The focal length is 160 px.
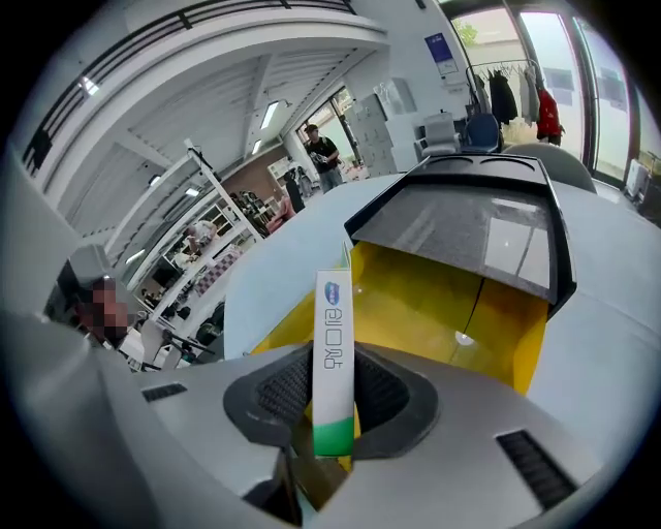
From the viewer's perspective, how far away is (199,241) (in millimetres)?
2270

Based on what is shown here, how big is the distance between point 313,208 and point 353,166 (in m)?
4.33

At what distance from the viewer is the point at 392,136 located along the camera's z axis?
2168mm

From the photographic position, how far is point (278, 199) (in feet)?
17.18

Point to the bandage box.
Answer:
[333, 346]

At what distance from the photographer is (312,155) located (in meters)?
2.24

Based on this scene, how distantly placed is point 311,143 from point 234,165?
395.8 cm

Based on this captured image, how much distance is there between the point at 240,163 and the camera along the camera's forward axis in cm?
429.0

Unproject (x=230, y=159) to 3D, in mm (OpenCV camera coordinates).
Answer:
(-3461, -3608, 4058)

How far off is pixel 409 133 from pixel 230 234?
297.0cm

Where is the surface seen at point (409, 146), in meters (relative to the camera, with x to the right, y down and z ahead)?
(1.284, -2.038, 2.085)

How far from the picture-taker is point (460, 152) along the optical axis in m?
1.41

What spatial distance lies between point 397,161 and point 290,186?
6.745 ft

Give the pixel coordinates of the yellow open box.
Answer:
[444,301]

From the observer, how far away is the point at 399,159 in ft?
7.97

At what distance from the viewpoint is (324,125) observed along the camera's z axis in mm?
3444
